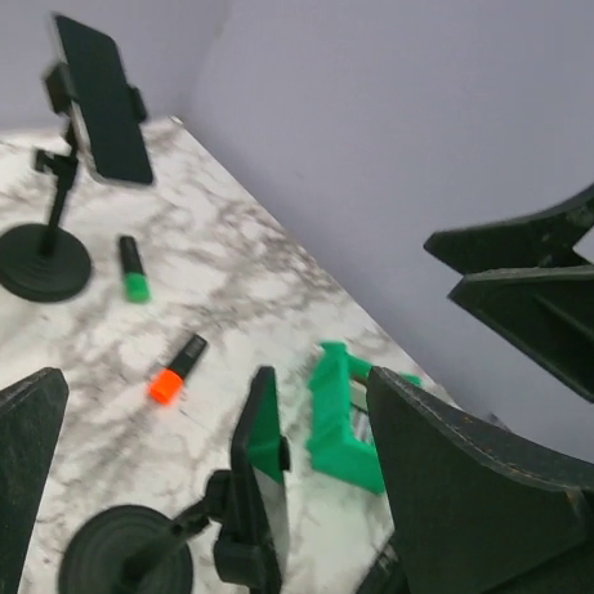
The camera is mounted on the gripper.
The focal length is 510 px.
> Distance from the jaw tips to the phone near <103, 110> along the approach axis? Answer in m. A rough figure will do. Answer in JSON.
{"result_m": 0.31}
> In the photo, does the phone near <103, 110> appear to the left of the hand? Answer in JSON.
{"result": true}
